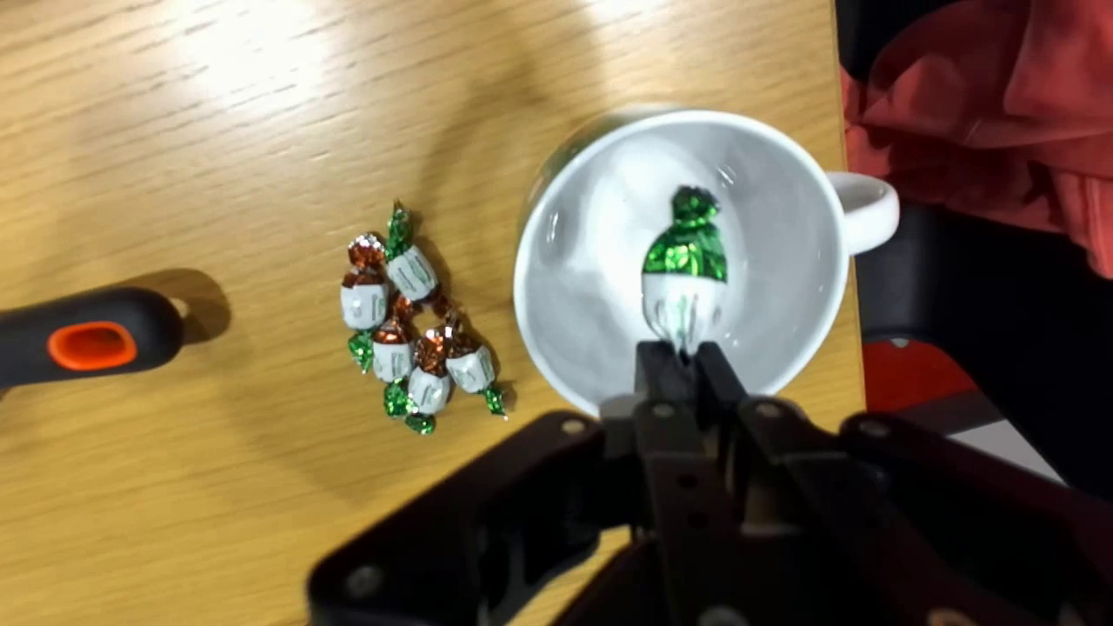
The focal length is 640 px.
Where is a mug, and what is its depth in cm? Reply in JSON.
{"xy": [574, 287], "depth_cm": 27.1}
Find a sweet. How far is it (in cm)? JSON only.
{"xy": [687, 264], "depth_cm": 17.5}
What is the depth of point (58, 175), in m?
0.271
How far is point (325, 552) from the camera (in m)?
0.358
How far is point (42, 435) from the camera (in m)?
0.316
